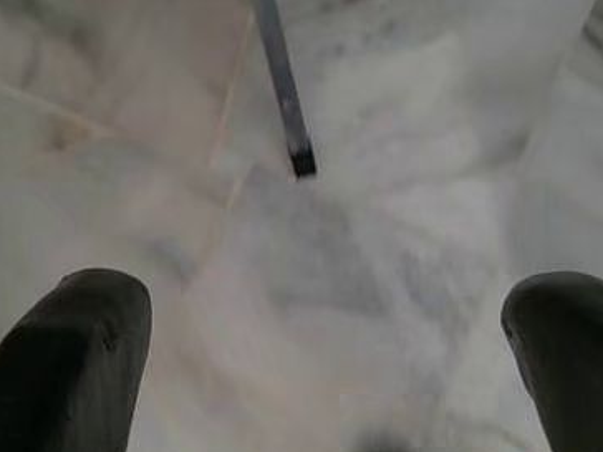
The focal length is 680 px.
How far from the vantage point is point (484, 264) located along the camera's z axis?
656 millimetres

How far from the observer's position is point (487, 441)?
62.7cm

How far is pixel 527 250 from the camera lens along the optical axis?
0.657 meters

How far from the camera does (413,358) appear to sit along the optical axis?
643 millimetres

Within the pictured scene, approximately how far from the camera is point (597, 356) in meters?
0.077

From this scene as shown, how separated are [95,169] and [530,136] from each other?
0.442m

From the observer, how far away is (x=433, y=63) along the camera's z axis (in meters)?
0.693

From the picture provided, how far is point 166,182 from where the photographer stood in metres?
0.683

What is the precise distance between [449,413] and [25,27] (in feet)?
1.946

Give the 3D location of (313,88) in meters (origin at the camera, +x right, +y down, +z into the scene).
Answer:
(0.013, -0.140, 0.693)

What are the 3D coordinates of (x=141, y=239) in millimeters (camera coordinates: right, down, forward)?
(-161, 14, 675)

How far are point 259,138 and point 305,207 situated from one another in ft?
0.283

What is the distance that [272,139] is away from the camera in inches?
26.98

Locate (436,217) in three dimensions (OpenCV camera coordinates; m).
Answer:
(0.133, -0.008, 0.666)

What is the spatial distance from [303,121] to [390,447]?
32.0 centimetres

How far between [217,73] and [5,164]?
0.241m

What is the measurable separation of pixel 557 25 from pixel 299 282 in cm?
37.1

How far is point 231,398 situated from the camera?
2.116ft
